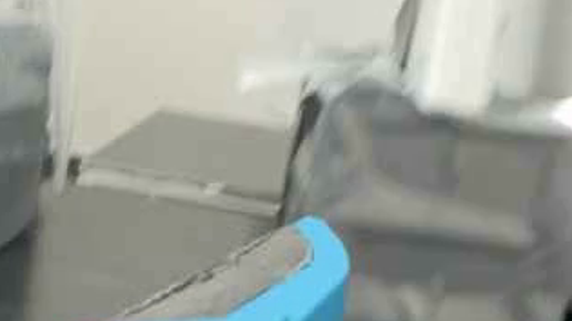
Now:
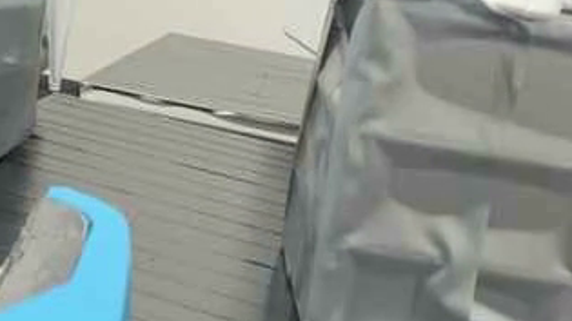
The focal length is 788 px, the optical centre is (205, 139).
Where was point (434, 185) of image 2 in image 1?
[394, 260]
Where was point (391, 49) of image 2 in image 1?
[349, 144]
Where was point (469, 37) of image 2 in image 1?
[414, 131]
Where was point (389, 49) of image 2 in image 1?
[347, 144]
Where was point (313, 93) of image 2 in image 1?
[288, 177]
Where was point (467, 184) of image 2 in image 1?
[422, 257]
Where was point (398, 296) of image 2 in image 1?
out of view
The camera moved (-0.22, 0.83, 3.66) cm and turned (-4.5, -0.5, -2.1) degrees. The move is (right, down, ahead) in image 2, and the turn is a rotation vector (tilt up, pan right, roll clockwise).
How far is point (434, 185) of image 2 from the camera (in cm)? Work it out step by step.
Match in image 1: (394, 260)
Lens distortion: small
Without the rotation = (394, 260) rotated by (4.5, 0.5, 2.1) degrees = (396, 204)
Parallax in x = 396 - 434 = -38 px
Pixels from centre = 396 - 205 = 191 px
Depth = (focal length · move right - pixels from centre · move ahead) / parallax = (788 · (-0.22) - 191 · 3.66) / (-38) = (-173.36 - 699.06) / (-38) = -872.42 / (-38) = 23.0 cm
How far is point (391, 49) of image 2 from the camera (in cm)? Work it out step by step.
Match in image 1: (349, 144)
Lens distortion: small
Without the rotation = (349, 144) rotated by (4.5, 0.5, 2.1) degrees = (357, 87)
Parallax in y = 87 - 49 = 38 px
Pixels from centre = 87 - 139 = -52 px
Depth = (focal length · move down - pixels from centre · move ahead) / parallax = (788 · 0.83 - (-52) · 3.66) / 38 = (654.04 - (-190.32)) / 38 = 844.36 / 38 = 22.2 cm
